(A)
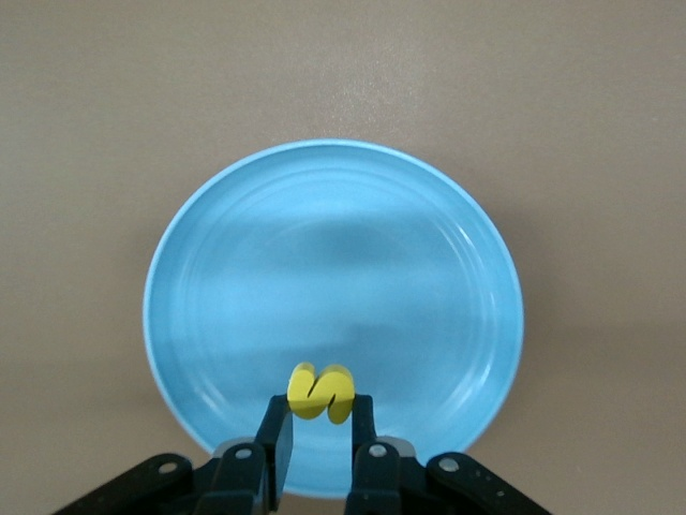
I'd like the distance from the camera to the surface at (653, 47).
It's about 8.2 inches away.
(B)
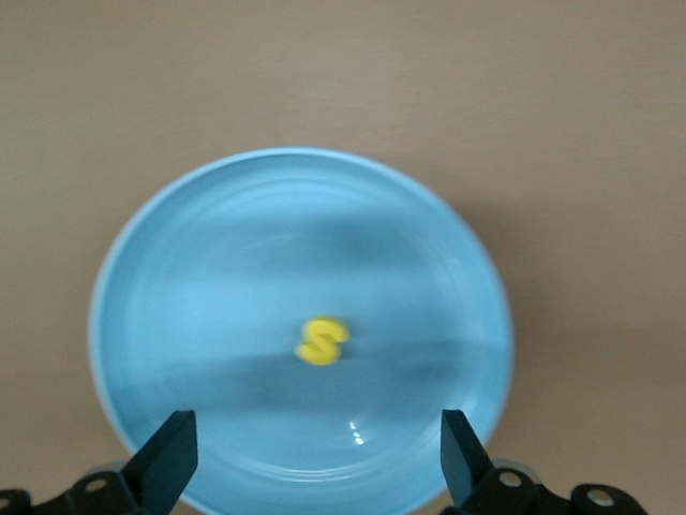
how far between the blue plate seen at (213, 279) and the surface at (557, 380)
It comes to 7.4 inches.
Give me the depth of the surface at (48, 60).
Somewhere near 7.6 inches.
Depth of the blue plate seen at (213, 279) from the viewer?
Roughly 8.1 inches.
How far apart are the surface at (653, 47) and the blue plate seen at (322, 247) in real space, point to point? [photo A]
It comes to 7.7 inches.
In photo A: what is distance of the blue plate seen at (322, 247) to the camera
Close to 8.8 inches.
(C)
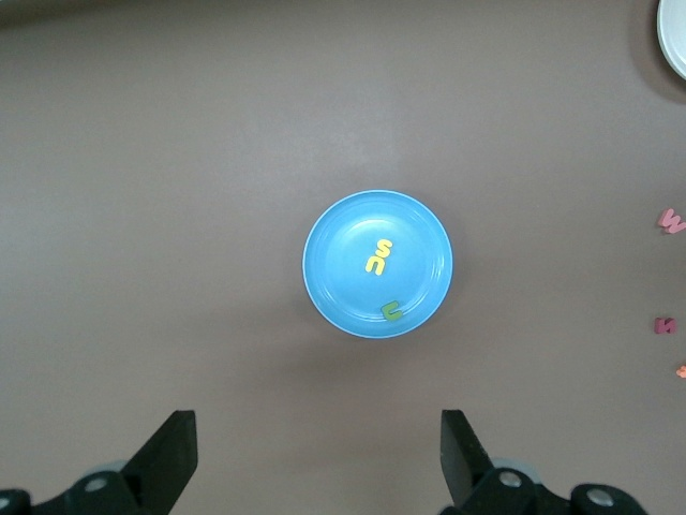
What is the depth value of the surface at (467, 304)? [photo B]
That's 7.8 inches.
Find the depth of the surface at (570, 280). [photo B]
Roughly 8.3 inches.
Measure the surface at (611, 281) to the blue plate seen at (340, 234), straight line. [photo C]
It comes to 15.3 inches.
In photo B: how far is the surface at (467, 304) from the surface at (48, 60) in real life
8.9 inches or so.
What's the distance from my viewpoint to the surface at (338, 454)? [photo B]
Depth: 8.8 inches.
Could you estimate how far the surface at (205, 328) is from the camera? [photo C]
Depth: 22.8 inches.
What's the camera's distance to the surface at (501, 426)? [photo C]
Approximately 23.8 inches.
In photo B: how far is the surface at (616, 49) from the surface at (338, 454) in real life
About 9.5 inches, straight-line.
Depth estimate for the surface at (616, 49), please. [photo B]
Close to 7.4 inches.
